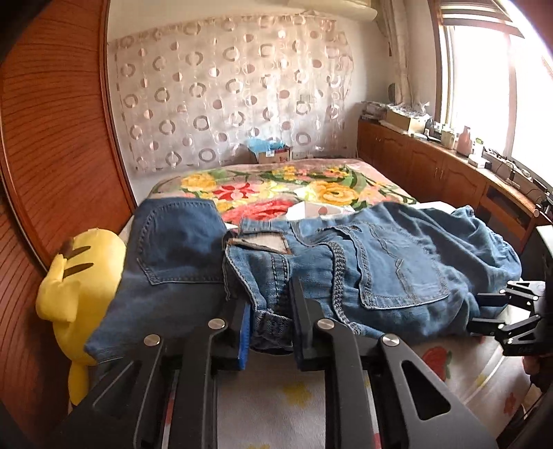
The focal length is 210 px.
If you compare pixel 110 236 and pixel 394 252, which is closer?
pixel 394 252

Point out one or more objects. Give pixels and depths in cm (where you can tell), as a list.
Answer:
- wooden wardrobe (52, 138)
- floral blanket (294, 187): 103.4 cm
- yellow plush toy (76, 280)
- wooden cabinet (449, 176): 98.4 cm

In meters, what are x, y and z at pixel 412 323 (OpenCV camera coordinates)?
(0.123, 0.079, 0.145)

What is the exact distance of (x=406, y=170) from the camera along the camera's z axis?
1.378m

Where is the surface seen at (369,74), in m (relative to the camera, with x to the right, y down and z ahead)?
(0.960, -1.540, 1.491)

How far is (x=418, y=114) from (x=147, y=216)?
6.384 ft

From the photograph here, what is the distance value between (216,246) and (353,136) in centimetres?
205.8

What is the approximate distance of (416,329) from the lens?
0.145 m

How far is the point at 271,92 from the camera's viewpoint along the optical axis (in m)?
1.531

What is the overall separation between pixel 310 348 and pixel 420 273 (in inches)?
7.69

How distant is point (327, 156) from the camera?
1899mm

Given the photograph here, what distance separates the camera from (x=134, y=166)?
63.26 inches

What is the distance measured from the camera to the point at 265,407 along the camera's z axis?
0.138m

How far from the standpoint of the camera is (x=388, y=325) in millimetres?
140

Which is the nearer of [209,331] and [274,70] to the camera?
[209,331]

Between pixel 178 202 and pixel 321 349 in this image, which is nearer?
pixel 321 349

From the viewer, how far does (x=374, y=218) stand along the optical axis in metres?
0.284

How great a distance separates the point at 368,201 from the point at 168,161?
5.364 ft
